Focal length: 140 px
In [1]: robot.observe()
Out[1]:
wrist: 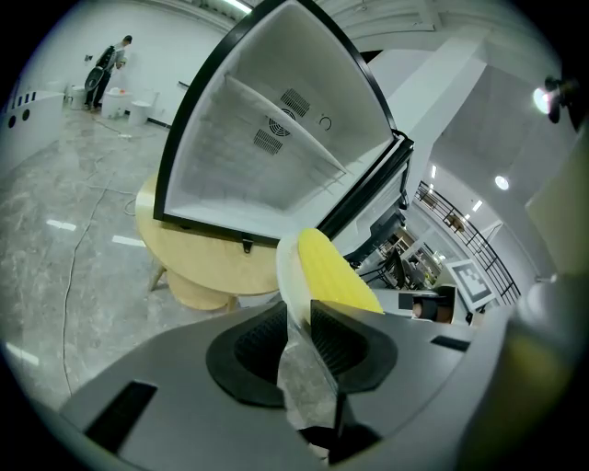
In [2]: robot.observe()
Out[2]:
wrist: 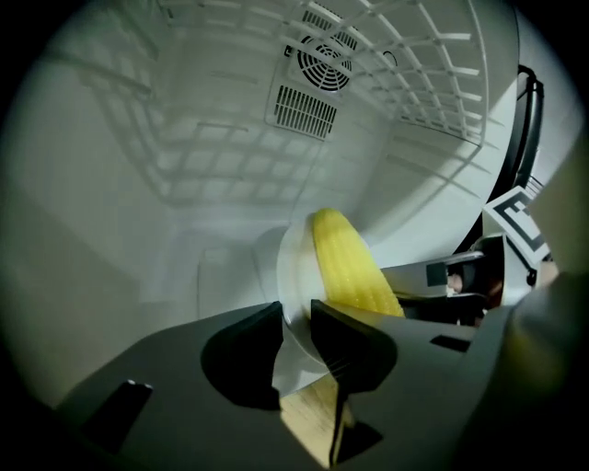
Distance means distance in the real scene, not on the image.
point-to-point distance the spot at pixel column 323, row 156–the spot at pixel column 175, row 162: 19.7 cm
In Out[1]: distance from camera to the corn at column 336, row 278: 12.1 cm
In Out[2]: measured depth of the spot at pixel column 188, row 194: 14.2 cm
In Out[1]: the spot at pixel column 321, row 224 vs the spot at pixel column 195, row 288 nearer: the spot at pixel column 321, row 224
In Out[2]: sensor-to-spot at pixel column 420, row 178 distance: 17.5 cm
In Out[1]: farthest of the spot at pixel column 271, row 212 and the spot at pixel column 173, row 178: the spot at pixel column 271, row 212
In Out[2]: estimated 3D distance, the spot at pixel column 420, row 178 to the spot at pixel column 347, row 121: 15.0 cm
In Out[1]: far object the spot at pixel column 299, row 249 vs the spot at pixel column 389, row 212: the spot at pixel column 389, row 212
